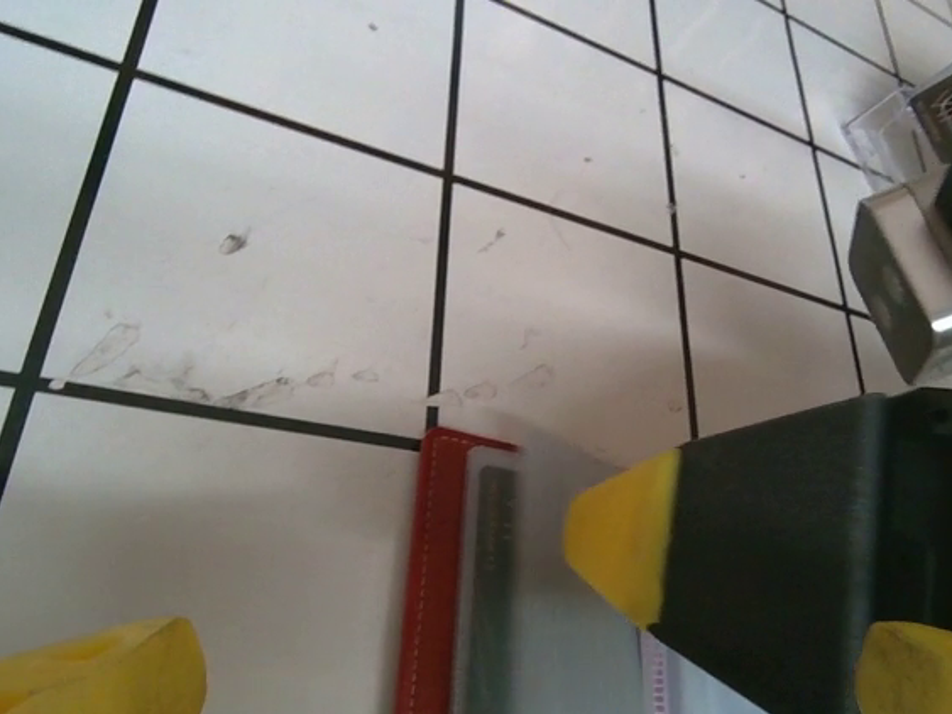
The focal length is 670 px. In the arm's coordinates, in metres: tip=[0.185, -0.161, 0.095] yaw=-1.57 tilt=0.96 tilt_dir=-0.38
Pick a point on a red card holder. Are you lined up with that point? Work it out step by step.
Red card holder: pixel (425, 672)
Spot straight below the gripper: (361, 669)
Gap right in the image ≈ 0.016 m
Gap up in the image ≈ 0.000 m
Image right, in the arm's axes = (cos(yaw), sin(yaw)) = (cos(-1.57), sin(-1.57)) = (0.001, -1.000)
Image up, in the arm's axes = (-sin(yaw), cos(yaw)) = (1.000, 0.001)
Move = gap right · image right + gap up · image up = 0.016 · (0.001, -1.000) + 0.000 · (1.000, 0.001) = (0.000, -0.016) m
Target = tip + move = (0.185, -0.161) + (0.000, -0.016) = (0.185, -0.177) m
Length of the move = √(0.000² + (-0.016)²) = 0.016 m
Lined up (within 0.02 m)? 0.016 < 0.02, so yes
